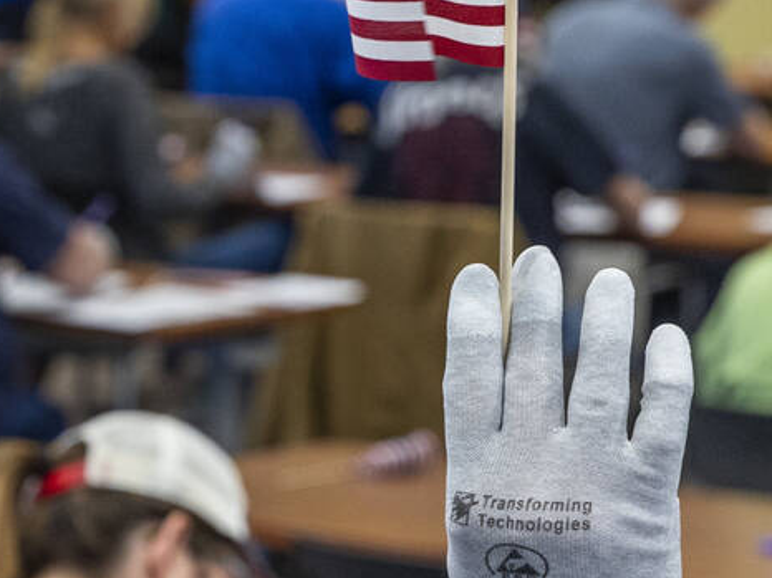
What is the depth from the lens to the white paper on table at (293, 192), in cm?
1481.5
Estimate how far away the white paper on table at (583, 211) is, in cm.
1394.1
